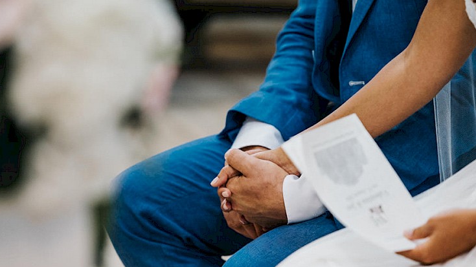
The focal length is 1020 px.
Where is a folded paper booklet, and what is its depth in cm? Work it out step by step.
Location: (357, 181)
Edges: (310, 131), (414, 246)
Size in the image = sqrt((414 - 310)^2 + (246 - 131)^2) = 155 px
True size ≈ 20.4 cm
Depth = focal length * true size / size in the image = 1020 * 20.4 / 155 = 134.2 cm
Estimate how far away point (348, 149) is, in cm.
135.3
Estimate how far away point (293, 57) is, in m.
1.849
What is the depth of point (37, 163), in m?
1.030
